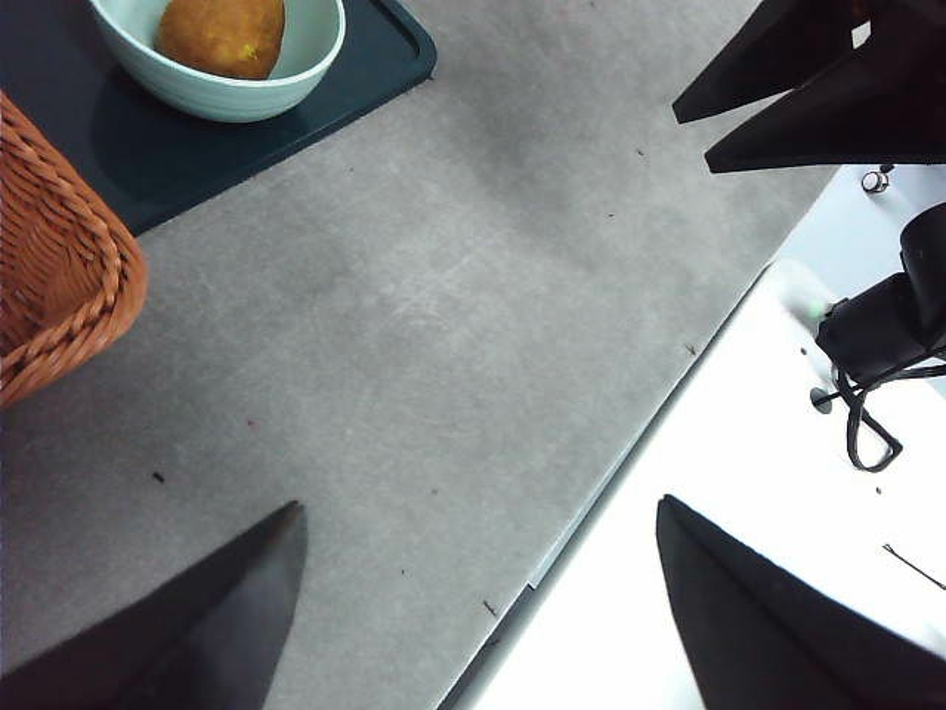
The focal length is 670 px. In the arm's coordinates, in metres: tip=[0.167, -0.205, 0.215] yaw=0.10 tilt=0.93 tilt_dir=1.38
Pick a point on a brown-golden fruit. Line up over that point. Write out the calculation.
Brown-golden fruit: at (223, 33)
Where the gripper would land: (320, 644)
Gap right in the picture ≈ -0.088 m
Gap up in the picture ≈ 0.265 m
Picture right, in the arm's axes = (cos(yaw), sin(yaw)) = (cos(0.10), sin(0.10)) = (0.995, 0.100)
Picture up, in the arm's axes = (-sin(yaw), cos(yaw)) = (-0.100, 0.995)
Move = gap right · picture right + gap up · picture up = -0.088 · (0.995, 0.100) + 0.265 · (-0.100, 0.995) = (-0.114, 0.255) m
Goal = tip + move = (0.167, -0.205) + (-0.114, 0.255) = (0.053, 0.050) m
Length of the move = √((-0.114)² + 0.255²) = 0.279 m
Lined up before moving (within 0.02 m)? 0.279 ≥ 0.02, so no
